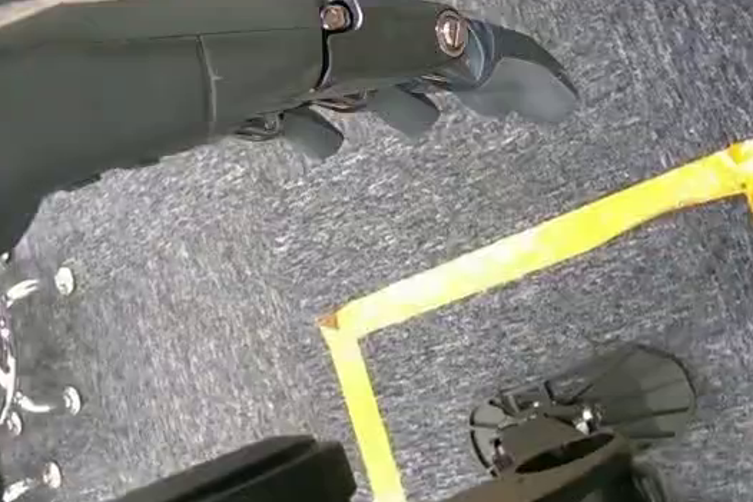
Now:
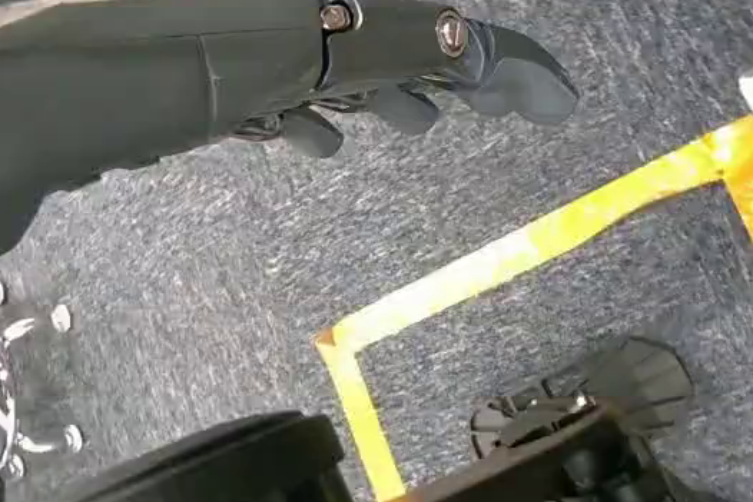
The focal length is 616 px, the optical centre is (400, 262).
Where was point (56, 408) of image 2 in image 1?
[56, 369]
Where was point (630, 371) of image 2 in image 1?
[635, 379]
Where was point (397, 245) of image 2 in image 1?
[407, 234]
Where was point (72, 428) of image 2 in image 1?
[71, 390]
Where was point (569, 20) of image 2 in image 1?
[600, 17]
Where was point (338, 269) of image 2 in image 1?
[346, 253]
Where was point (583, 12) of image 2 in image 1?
[615, 9]
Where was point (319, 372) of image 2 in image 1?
[321, 355]
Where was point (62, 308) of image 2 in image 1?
[65, 270]
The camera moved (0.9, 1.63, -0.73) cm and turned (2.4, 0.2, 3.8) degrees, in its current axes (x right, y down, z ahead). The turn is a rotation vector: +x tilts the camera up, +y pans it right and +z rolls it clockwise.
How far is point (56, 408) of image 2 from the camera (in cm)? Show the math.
Same point in image 1: (56, 369)
Lens distortion: small
Without the rotation = (56, 369) rotated by (-2.4, -0.2, -3.8) degrees = (59, 419)
Shift in y = 419 - 408 = 11 px
Pixels from centre = 419 - 262 = 157 px
Depth = (focal length * move down - pixels from centre * move ahead) / shift = (616 * 1.63 - 157 * (-0.73)) / 11 = (1004.08 - (-114.61)) / 11 = 1118.69 / 11 = 101.7 cm
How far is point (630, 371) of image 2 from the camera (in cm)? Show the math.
Same point in image 1: (635, 379)
Lens distortion: small
Without the rotation = (635, 379) rotated by (-2.4, -0.2, -3.8) degrees = (643, 390)
Shift in y = 390 - 371 = 19 px
Pixels from centre = 390 - 262 = 128 px
Depth = (focal length * move down - pixels from centre * move ahead) / shift = (616 * 1.63 - 128 * (-0.73)) / 19 = (1004.08 - (-93.44)) / 19 = 1097.52 / 19 = 57.8 cm
